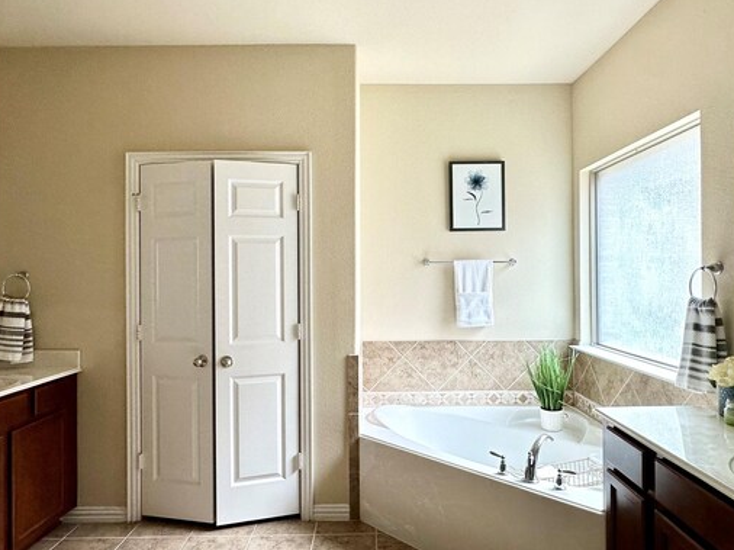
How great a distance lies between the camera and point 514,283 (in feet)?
10.8

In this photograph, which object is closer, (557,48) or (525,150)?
(557,48)

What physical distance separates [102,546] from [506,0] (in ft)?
10.8

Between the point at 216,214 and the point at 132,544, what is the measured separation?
1723 mm

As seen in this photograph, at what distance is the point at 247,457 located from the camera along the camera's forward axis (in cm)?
262

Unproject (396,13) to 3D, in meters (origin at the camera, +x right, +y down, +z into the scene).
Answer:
(0.15, -1.28, 2.37)

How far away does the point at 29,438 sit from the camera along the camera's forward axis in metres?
2.39

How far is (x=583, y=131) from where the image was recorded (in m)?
3.11

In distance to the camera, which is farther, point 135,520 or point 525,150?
point 525,150

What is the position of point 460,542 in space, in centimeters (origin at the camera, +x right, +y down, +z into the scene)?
(43, 123, 224)

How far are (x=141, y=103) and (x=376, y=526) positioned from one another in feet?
8.65

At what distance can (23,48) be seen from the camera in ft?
9.02

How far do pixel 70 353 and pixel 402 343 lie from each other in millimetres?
1953

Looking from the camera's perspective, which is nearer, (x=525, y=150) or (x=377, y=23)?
(x=377, y=23)

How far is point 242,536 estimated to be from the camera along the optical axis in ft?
8.32

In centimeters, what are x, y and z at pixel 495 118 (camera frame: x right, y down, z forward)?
(87, -107, 328)

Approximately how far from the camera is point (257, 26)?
8.26ft

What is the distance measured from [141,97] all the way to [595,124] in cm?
267

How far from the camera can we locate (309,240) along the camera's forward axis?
2.67 meters

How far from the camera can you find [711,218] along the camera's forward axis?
1956 mm

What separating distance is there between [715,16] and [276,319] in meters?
2.38
